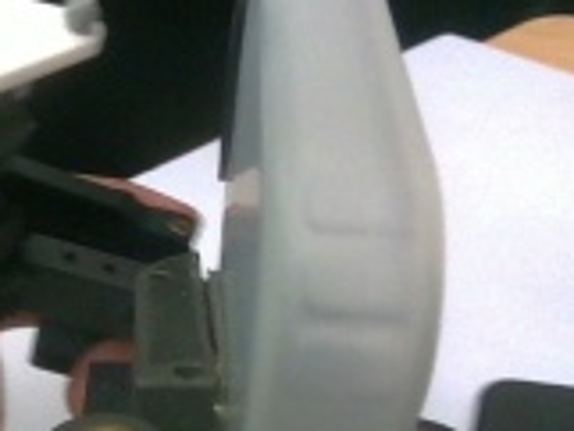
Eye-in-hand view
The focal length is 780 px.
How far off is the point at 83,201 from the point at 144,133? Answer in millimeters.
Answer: About 906 mm, straight-line.
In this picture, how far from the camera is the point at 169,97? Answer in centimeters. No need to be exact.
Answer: It's 108 cm away.
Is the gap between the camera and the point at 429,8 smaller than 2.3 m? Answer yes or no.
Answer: Yes
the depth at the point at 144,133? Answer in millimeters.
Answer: 1076 mm or so.
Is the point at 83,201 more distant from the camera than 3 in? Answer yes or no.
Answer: Yes
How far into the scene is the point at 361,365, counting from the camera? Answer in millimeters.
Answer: Estimated at 53 mm.
